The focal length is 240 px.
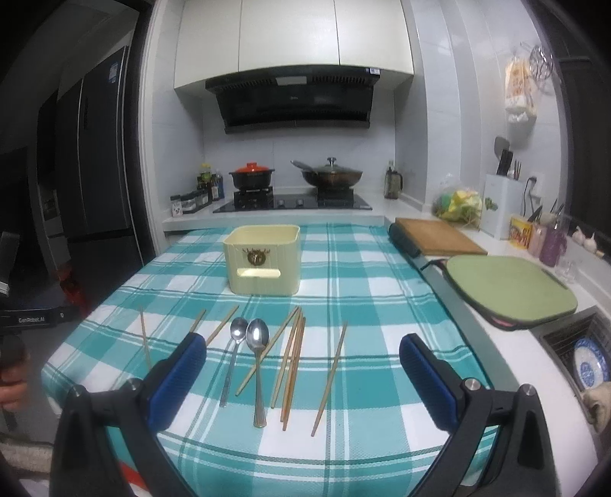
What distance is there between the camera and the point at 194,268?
0.647 m

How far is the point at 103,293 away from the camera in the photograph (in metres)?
1.161

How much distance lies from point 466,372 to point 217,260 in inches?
27.55

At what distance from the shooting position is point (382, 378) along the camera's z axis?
0.302 m

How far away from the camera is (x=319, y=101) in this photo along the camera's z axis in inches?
42.18

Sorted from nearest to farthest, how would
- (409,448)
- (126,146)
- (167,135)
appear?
(409,448), (126,146), (167,135)

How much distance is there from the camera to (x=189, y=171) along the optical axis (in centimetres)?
120.2

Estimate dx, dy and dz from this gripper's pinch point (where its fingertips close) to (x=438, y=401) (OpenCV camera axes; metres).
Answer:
(0.052, 0.017, -0.061)

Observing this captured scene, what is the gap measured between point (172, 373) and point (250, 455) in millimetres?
214

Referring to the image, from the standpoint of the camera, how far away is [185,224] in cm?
98.7

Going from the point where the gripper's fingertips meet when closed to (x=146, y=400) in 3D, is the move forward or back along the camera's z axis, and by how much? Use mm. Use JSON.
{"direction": "back", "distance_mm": 72}

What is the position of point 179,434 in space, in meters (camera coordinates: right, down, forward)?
(-0.155, 0.216, 0.208)

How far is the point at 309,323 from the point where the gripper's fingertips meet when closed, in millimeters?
310

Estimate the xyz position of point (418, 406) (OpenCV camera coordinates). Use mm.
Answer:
(158, 192, 246)

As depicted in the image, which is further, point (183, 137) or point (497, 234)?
point (183, 137)

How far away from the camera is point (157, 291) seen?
53.6 cm

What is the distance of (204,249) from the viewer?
78.3cm

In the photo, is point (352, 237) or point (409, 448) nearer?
point (409, 448)

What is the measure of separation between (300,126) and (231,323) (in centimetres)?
128.6

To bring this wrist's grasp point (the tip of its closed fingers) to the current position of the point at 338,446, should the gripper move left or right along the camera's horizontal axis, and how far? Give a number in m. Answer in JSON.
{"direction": "right", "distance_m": 0.042}

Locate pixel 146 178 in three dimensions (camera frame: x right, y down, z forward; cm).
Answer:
(-69.5, -38.4, 83.6)

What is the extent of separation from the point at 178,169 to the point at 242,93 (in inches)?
21.94

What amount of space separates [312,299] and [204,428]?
0.338 metres

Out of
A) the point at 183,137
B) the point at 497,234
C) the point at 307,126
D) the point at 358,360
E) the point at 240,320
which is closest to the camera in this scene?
the point at 358,360

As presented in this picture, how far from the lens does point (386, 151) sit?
1.307m

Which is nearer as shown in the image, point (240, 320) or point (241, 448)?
point (241, 448)

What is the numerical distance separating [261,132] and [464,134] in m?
1.171
